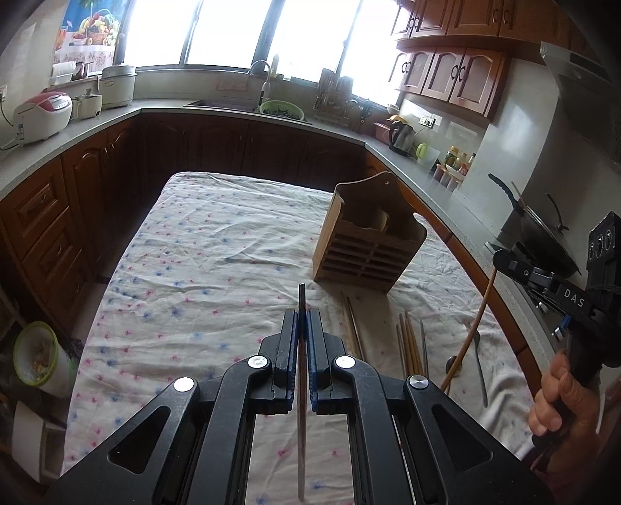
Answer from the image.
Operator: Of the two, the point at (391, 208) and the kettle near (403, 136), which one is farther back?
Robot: the kettle near (403, 136)
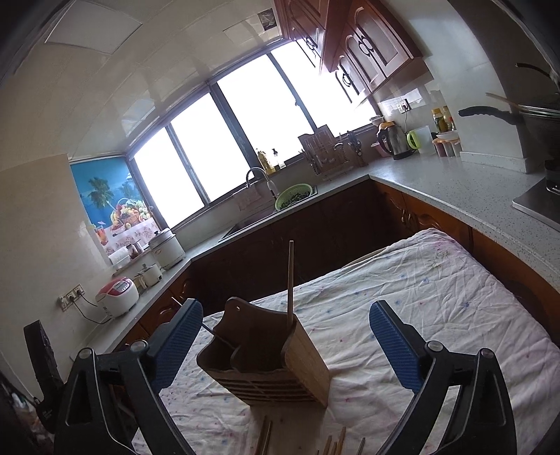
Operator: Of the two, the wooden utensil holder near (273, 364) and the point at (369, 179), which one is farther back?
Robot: the point at (369, 179)
